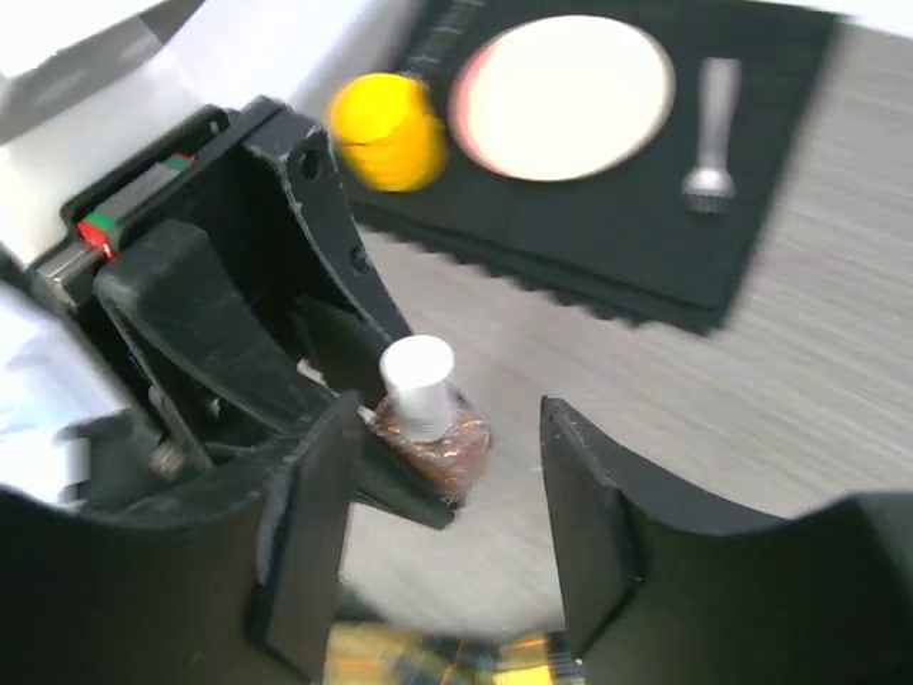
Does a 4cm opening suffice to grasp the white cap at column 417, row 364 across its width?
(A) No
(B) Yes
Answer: B
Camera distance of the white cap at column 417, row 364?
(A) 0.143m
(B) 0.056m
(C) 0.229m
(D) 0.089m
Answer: A
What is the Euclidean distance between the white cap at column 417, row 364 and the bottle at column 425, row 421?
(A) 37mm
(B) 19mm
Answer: B
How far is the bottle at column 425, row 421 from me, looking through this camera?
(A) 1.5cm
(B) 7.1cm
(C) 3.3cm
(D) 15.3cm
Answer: D
